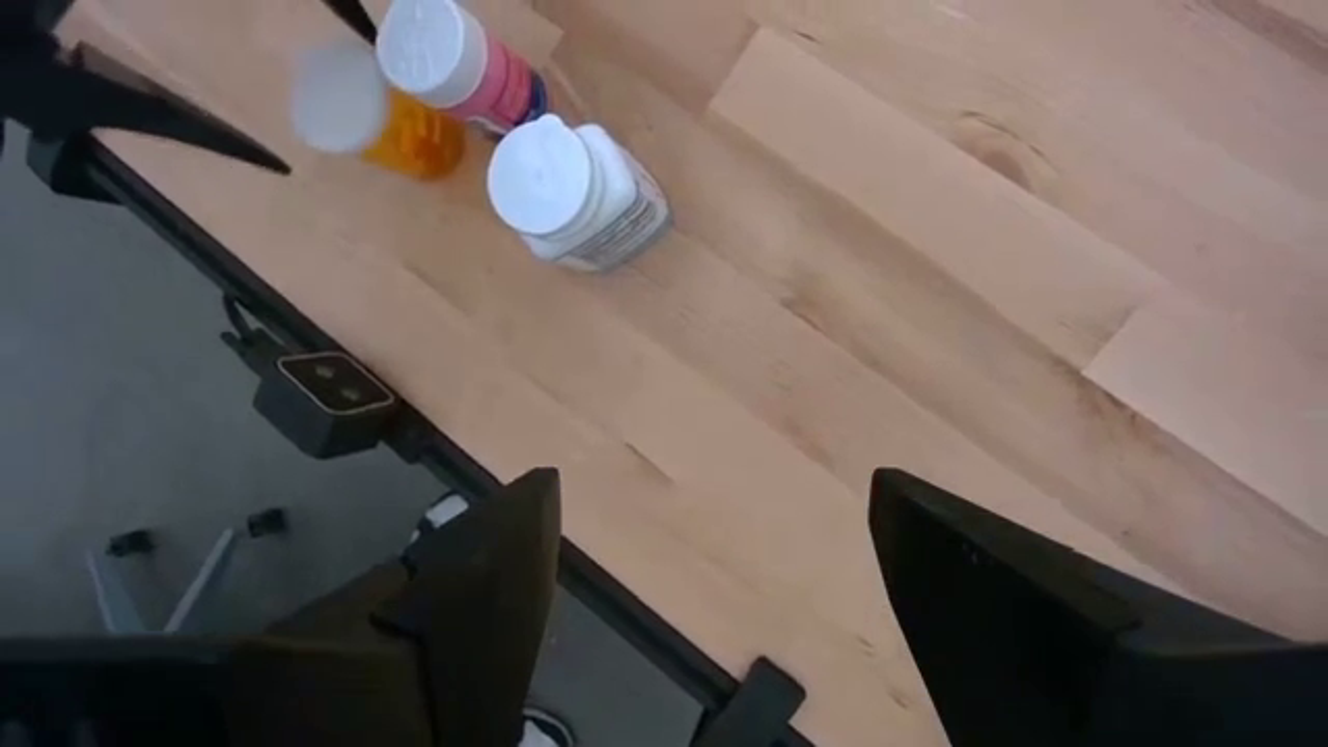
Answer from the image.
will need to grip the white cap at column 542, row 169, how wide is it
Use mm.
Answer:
39 millimeters
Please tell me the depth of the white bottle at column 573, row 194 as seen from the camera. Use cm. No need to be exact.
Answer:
23 centimeters
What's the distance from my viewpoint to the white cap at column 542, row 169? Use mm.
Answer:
231 millimeters
